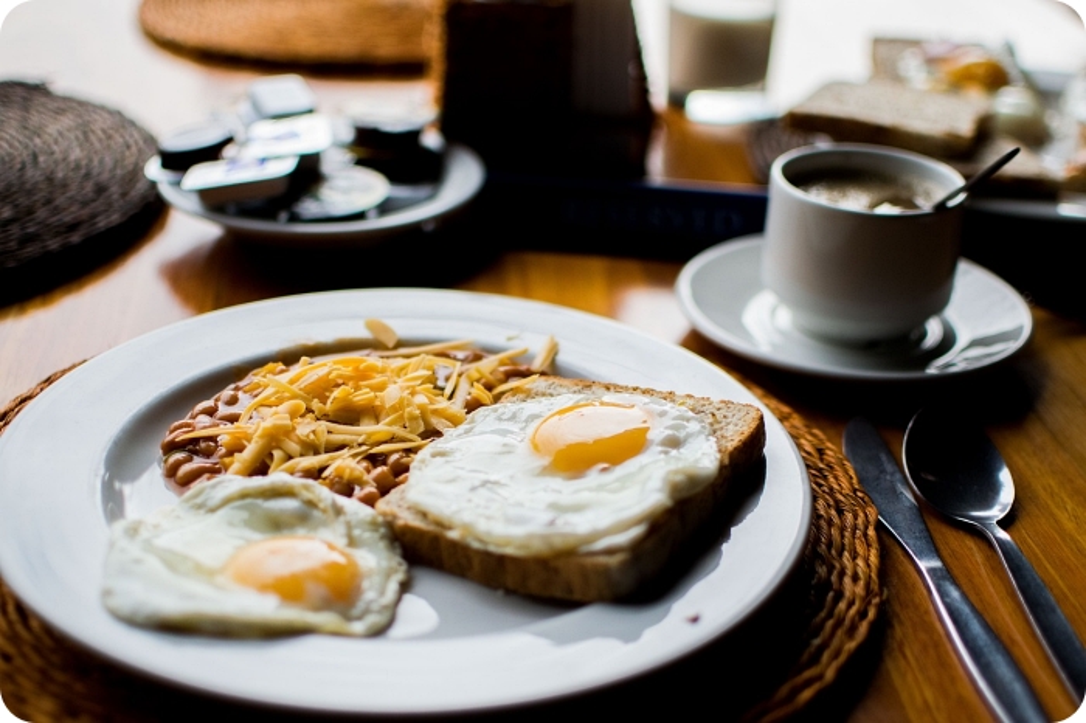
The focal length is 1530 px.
Query: Please check if the white coffee cup at (x=860, y=241)'s width goes beyond 3.7 cm. Answer in JSON.
Result: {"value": true}
Query: Which is farther away in this picture, the white coffee cup at (x=860, y=241) or the slice of toast at (x=604, y=563)? Answer in JSON.
Result: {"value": "white coffee cup"}
Query: What would the fried egg at (x=562, y=470) measure tip to tip? Answer in cm. Answer in JSON.
Result: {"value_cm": 10.6}
Query: The fried egg at (x=562, y=470) and the white saucer at (x=781, y=345): which of them is farther from the lens? Answer in JSON.
Result: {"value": "white saucer"}
